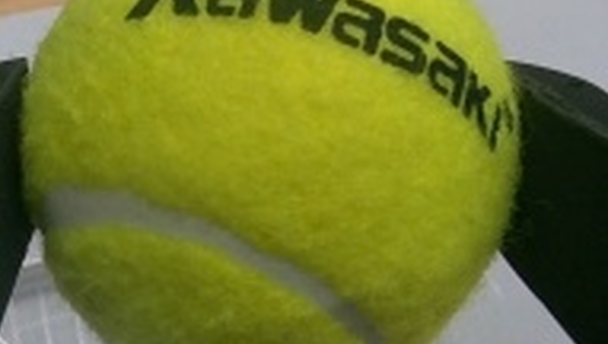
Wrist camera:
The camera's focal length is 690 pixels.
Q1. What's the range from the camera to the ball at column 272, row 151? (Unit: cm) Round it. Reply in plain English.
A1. The ball at column 272, row 151 lies at roughly 8 cm from the camera.

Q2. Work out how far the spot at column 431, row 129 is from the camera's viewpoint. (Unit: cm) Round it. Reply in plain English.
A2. The estimated depth of the spot at column 431, row 129 from the camera is 8 cm.

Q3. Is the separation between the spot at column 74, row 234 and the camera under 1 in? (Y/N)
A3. N

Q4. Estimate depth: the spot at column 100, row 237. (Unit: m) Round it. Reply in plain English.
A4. Relative to the camera, the spot at column 100, row 237 sits at a depth of 0.08 m.

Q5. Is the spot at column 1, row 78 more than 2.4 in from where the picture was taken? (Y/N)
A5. Y

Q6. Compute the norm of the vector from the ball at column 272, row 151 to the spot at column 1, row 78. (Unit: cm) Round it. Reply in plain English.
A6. The ball at column 272, row 151 and the spot at column 1, row 78 sit about 4 cm from each other.

